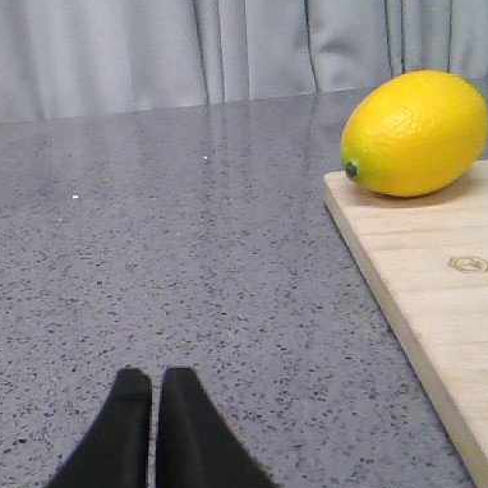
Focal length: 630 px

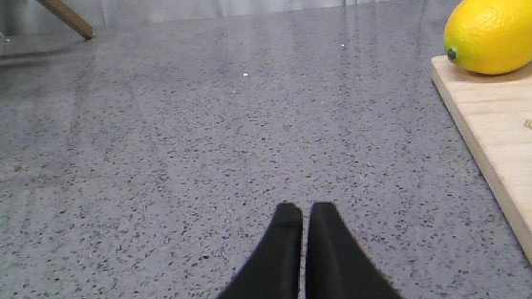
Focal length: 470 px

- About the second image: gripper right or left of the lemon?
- left
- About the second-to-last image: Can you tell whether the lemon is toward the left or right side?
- right
